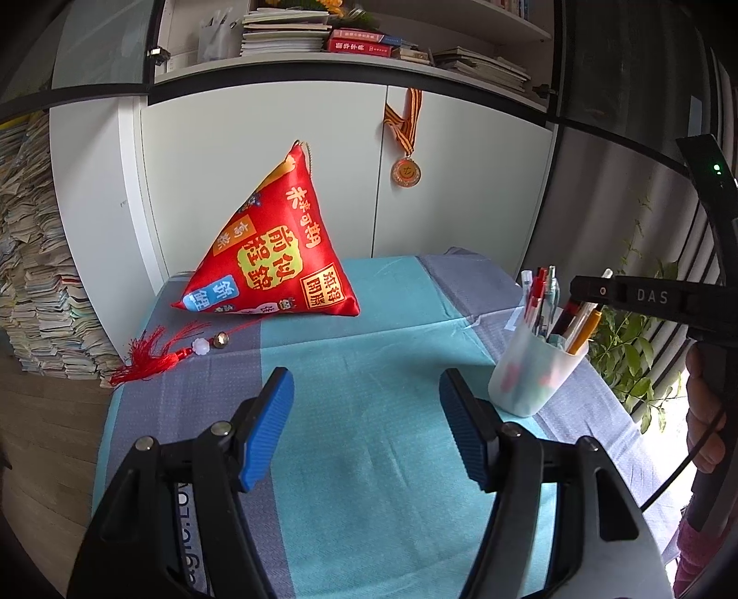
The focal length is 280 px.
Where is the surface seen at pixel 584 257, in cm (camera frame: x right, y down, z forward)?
(64.3, -13.2, 66.7)

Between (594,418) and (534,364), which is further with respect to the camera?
(594,418)

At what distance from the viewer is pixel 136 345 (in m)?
0.25

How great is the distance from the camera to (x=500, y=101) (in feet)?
1.78

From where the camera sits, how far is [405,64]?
448 mm

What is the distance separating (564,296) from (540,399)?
71.9 centimetres

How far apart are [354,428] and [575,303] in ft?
0.76

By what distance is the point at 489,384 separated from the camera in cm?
26.9

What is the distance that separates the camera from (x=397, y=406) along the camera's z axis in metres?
0.25

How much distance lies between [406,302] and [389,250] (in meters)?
0.36

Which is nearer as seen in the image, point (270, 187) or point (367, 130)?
point (270, 187)

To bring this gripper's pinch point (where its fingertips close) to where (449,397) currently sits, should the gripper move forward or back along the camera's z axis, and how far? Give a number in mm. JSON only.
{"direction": "back", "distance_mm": 27}

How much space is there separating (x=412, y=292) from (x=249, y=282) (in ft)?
0.74

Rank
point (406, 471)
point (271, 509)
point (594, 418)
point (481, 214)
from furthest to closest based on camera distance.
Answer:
1. point (481, 214)
2. point (594, 418)
3. point (406, 471)
4. point (271, 509)

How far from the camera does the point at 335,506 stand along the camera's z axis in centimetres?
16.9

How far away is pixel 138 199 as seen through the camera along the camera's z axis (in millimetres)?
422

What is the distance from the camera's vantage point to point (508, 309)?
1.251 feet

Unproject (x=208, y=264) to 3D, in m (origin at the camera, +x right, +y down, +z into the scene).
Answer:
(-0.160, -0.036, 0.247)

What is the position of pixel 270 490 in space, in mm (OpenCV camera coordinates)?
(-76, 146, 172)

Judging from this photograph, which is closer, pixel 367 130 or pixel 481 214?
pixel 367 130

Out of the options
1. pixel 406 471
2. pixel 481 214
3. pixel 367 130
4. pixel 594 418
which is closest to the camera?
pixel 406 471

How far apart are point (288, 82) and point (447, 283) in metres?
0.48

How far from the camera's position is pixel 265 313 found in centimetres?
31.1

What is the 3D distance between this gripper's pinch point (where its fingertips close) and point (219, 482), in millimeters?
88

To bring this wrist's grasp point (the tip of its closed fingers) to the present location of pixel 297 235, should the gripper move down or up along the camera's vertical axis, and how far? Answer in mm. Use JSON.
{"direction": "up", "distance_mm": 101}

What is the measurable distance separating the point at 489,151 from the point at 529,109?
22.1 cm

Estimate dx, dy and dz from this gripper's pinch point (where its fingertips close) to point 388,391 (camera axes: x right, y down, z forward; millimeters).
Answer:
(17, 52, 133)
